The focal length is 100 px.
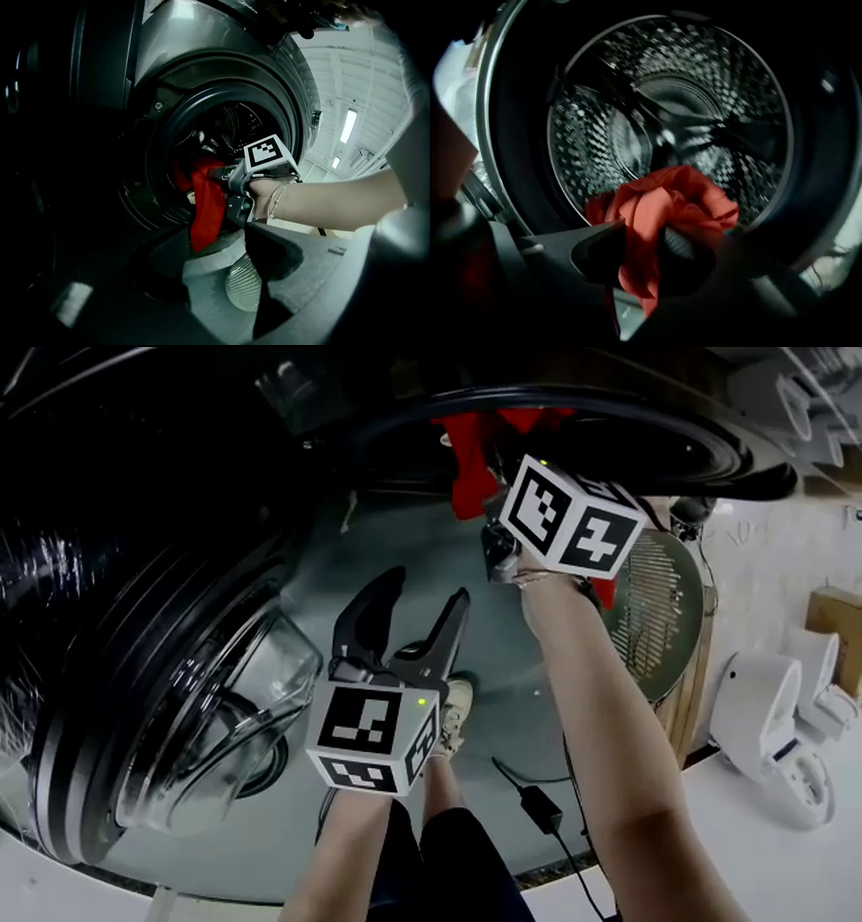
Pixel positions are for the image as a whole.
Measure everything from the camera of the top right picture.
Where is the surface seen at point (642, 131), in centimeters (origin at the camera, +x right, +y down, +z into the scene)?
(-1.9, -15.4, 40.0)

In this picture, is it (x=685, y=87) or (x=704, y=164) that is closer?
(x=685, y=87)

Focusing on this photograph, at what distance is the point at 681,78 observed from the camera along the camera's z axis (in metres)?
0.29

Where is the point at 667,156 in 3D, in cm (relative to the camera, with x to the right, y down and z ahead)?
(9.2, -5.6, 43.9)

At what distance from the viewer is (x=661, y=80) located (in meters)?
0.31

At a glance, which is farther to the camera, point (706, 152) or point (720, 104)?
point (706, 152)

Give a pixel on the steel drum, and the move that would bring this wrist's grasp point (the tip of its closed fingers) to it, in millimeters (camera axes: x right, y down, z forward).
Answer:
(667, 114), offset (85, -266, 254)

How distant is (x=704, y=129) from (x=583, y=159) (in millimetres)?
458

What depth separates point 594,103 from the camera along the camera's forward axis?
273 millimetres

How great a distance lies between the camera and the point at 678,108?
34.4cm

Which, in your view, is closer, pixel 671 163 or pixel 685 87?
pixel 685 87

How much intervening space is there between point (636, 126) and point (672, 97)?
18.6cm

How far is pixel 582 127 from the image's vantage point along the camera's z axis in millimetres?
273

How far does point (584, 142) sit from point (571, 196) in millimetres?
213

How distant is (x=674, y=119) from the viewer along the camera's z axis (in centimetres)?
36.3

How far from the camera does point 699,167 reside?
42.6 centimetres

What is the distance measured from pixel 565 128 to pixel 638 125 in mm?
267

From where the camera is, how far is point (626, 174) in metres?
0.49
